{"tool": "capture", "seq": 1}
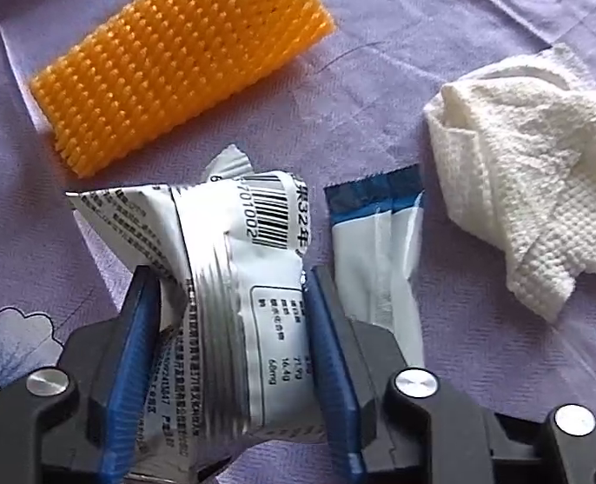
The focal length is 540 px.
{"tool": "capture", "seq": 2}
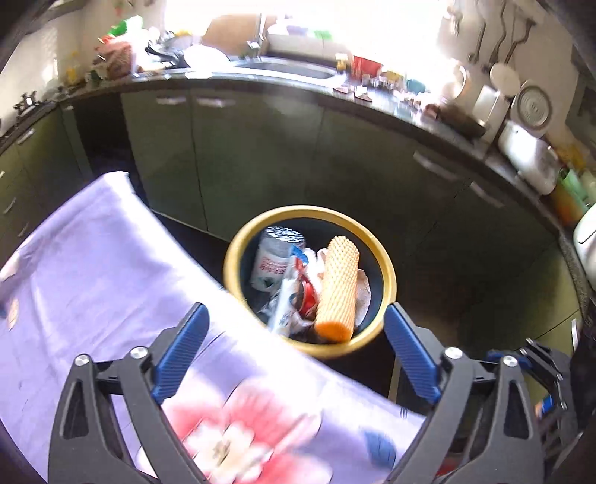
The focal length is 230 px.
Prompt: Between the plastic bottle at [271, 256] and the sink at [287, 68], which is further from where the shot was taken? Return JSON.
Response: {"answer": "sink"}

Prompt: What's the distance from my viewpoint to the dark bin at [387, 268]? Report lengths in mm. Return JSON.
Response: {"answer_mm": 315}

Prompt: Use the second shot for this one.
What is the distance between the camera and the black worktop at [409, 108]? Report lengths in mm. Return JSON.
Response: {"answer_mm": 530}

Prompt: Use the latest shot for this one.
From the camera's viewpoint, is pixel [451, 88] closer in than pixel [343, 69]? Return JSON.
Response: {"answer": true}

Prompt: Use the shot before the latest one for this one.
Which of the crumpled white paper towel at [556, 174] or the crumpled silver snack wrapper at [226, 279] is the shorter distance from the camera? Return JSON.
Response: {"answer": "crumpled silver snack wrapper"}

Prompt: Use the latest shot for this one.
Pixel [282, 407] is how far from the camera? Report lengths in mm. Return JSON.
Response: {"answer_mm": 150}

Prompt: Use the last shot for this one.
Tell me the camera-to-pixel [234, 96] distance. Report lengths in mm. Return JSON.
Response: {"answer_mm": 507}

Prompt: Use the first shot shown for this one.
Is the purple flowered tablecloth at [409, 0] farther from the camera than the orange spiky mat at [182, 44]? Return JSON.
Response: {"answer": true}

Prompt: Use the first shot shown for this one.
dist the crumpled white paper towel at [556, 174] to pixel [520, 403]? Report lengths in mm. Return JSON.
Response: {"answer_mm": 95}

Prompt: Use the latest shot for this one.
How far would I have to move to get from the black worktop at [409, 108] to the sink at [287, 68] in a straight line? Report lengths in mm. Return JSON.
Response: {"answer_mm": 520}

